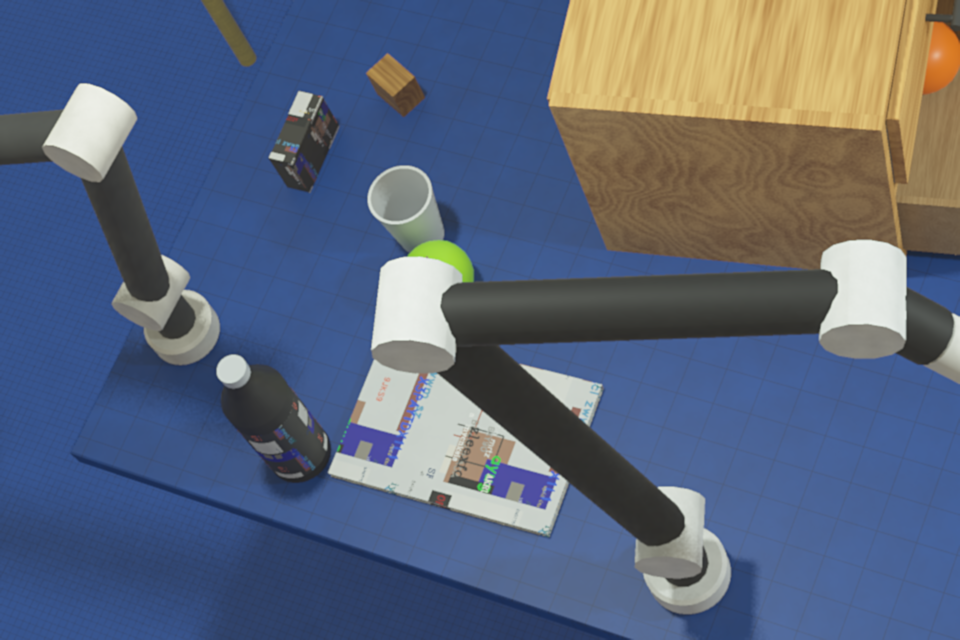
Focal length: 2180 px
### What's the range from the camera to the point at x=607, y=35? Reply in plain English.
Estimated at 2.09 m.

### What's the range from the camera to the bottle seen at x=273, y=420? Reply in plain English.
Estimated at 2.17 m.

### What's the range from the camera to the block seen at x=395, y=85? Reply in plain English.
Estimated at 2.44 m.

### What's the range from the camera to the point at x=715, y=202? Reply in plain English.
Estimated at 2.18 m.

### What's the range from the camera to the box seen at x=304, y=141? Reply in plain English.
Estimated at 2.42 m.

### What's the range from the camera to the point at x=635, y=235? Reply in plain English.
Estimated at 2.29 m.

